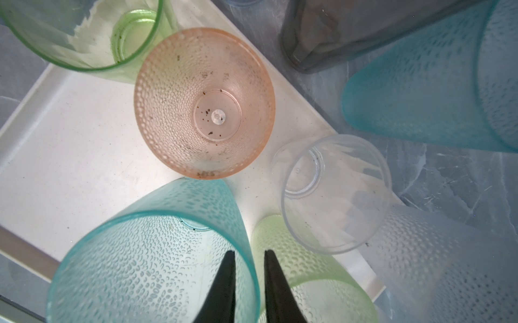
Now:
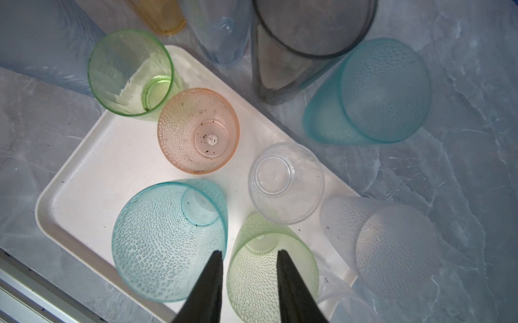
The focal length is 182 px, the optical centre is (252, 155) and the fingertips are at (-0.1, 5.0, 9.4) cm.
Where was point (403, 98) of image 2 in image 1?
out of view
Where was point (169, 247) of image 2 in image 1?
[158, 274]
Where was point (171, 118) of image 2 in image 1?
[159, 80]
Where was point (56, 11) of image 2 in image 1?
out of view
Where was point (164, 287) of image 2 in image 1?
out of view
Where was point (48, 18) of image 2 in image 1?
out of view
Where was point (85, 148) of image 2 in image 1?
[26, 116]
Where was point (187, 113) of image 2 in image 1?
[184, 75]
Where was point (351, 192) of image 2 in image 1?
[394, 199]
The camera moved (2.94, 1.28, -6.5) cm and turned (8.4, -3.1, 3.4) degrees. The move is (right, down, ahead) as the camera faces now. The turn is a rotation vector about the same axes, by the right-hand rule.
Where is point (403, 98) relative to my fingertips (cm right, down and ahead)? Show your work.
In image 1: out of view, so can't triangulate
Depth by eye ≈ 15.0 cm
Right of the camera ≈ 12.5 cm
Down from the camera ≈ -4.5 cm
From the fingertips = (right, down, depth) - fingertips = (12.5, -4.5, 15.0) - (-0.1, 5.0, 9.4) = (12.6, -9.5, 5.6) cm
Is that point where the fingertips would close? no
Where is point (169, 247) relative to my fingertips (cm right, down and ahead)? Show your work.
In image 1: (158, 274)
Lens distortion: small
Corrected for the turn = (158, 274) rotated by (-8.4, 3.1, -3.4) degrees = (169, 318)
Parallax in y = 318 - 247 = 71 px
Pixels from centre = 318 - 155 = 163 px
Depth = (focal length × move down - pixels from centre × move ahead) / parallax = (182 × 1.28 - 163 × (-6.5)) / 71 = (232.96 - (-1059.5)) / 71 = 1292.46 / 71 = 18.2 cm
Right of the camera ≈ -8.3 cm
Down from the camera ≈ 8.6 cm
From the fingertips = (right, down, depth) - fingertips = (-8.3, 8.6, 18.2) - (-0.1, 5.0, 9.4) = (-8.2, 3.6, 8.8) cm
Is that point where the fingertips would close? no
